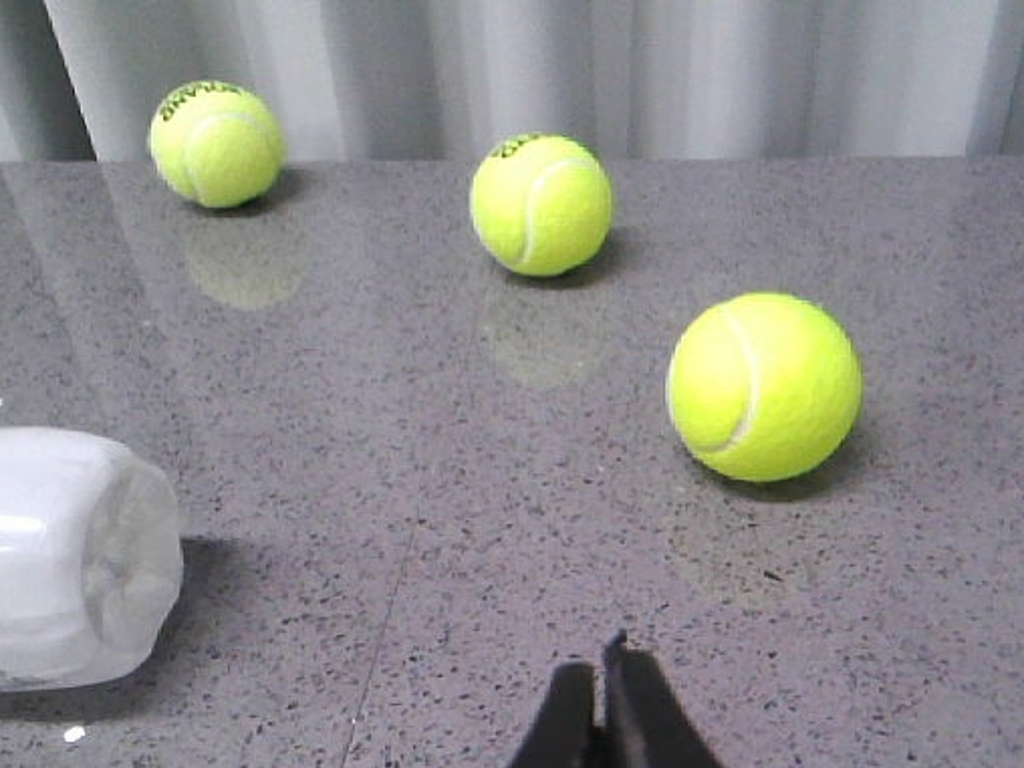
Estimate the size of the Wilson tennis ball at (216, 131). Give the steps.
Real size ≈ 6.5 cm
Edge pixels: (216, 81), (216, 206)
Size in pixels = 206 − 81 = 125 px
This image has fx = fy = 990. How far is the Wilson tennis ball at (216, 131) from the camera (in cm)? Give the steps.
Depth = focal length × real size ÷ size in pixels = 990 × 6.5 ÷ 125 = 51.5 cm
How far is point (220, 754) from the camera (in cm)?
27.7
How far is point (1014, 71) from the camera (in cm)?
59.6
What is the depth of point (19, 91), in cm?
62.1
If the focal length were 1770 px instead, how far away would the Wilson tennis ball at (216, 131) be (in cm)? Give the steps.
Depth = focal length × real size ÷ size in pixels = 1770 × 6.5 ÷ 125 = 92.0 cm
